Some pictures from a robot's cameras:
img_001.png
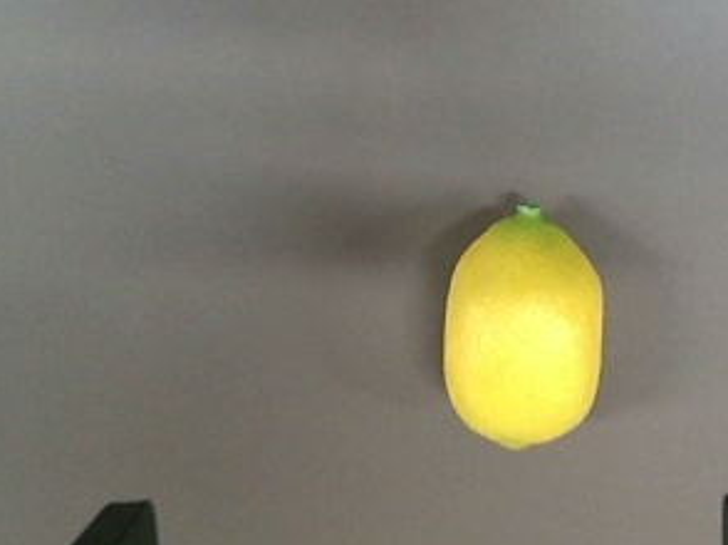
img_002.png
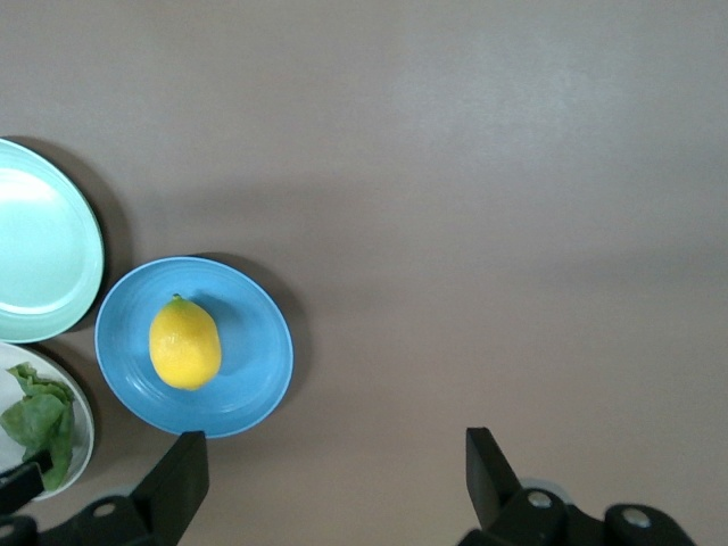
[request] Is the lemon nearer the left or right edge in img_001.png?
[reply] right
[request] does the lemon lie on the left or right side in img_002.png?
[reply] left
